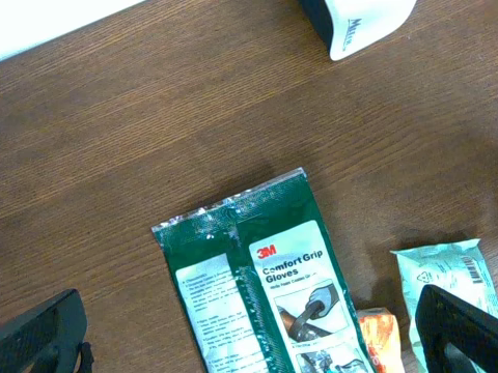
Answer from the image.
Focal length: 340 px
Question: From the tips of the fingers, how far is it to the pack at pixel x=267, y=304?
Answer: 18.6 cm

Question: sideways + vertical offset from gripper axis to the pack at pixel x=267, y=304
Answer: right 1.2 cm; down 13.2 cm

